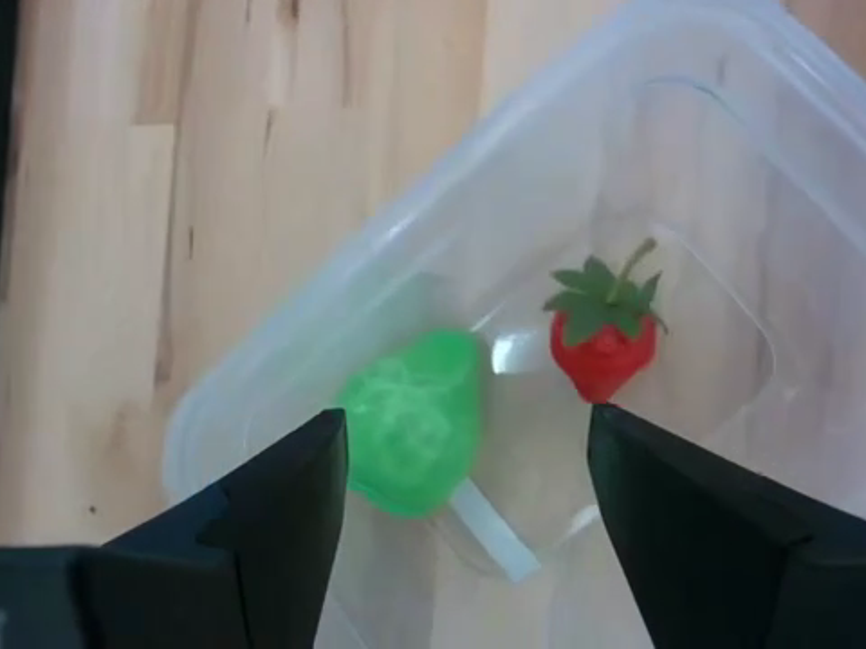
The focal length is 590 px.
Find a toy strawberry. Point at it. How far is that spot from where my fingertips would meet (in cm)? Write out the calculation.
Where the fingertips would meet: pixel (464, 433), depth ≈ 11.0 cm
Toy strawberry: pixel (603, 341), depth ≈ 19.0 cm
Ahead = object depth - fingertip depth = 19.0 - 11.0 = 8.0 cm
Right of the fingertips ≈ 5.3 cm
Down from the fingertips ≈ -1.6 cm
Total distance = √(ahead² + right² + down²) = √(8.0² + 5.3² + (-1.6)²) = 9.7 cm
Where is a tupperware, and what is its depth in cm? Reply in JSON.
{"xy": [699, 136], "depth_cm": 19.4}
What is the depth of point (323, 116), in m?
0.235
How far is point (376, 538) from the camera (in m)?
0.223
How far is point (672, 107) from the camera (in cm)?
19.7
